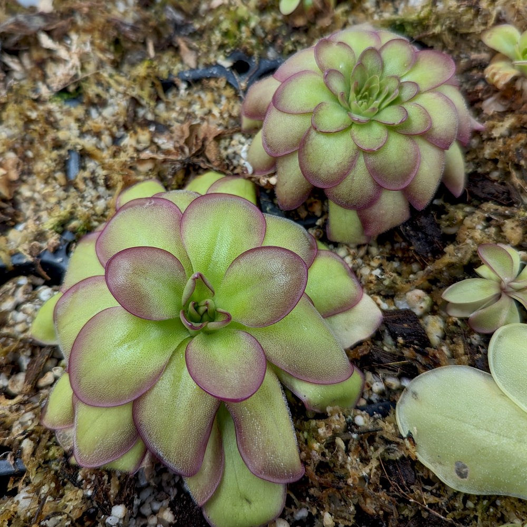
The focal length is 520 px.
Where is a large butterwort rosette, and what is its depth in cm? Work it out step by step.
Position in the image: (360, 129)
Edges: (243, 128), (469, 131)
Size in pixels = √((469 - 243)² + (131 - 128)²) = 226 px
Physical size ≈ 7.4 cm
Depth = focal length × physical size / size in pixels = 520 × 7.4 / 226 = 17.0 cm
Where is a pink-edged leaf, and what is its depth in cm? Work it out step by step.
Position in the image: (176, 417)
Edges: (179, 344), (179, 472)
Size in pixels = 472 - 344 = 128 px
Physical size ≈ 3.3 cm
Depth = focal length × physical size / size in pixels = 520 × 3.3 / 128 = 13.4 cm
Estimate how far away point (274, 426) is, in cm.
14.0
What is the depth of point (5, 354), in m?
0.176
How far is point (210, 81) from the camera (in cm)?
22.4
